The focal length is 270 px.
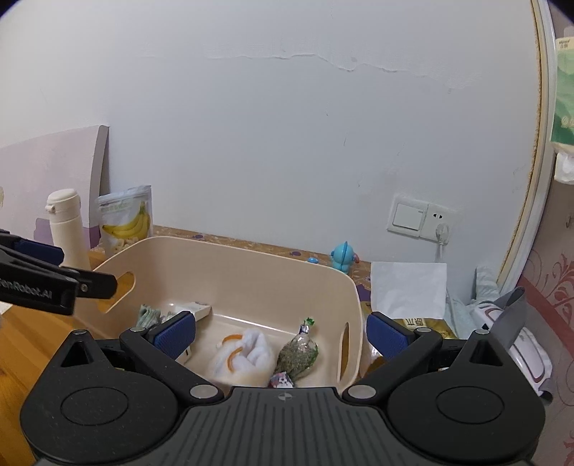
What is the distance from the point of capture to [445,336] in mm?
301

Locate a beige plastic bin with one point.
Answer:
(251, 258)

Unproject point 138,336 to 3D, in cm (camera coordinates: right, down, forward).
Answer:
(-5.1, 3.0, 8.1)

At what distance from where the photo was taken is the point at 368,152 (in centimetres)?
53.4

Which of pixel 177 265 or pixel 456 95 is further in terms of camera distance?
pixel 456 95

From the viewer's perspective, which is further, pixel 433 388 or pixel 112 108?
pixel 112 108

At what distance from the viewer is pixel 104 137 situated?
581mm

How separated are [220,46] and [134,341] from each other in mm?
647

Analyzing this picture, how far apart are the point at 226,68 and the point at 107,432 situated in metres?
0.65

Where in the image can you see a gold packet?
(420, 324)

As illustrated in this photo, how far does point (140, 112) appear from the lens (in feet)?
1.83

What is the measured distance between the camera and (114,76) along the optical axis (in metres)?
0.52

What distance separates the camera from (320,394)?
0.187 feet

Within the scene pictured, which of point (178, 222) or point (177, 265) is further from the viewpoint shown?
point (178, 222)

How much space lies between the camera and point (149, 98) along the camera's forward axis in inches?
21.26

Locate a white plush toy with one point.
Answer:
(244, 353)

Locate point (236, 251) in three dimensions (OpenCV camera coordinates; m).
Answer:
(-0.064, -0.001, 0.351)

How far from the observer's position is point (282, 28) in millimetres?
438

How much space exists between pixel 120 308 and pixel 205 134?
17.41 inches

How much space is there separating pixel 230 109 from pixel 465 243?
0.66 m
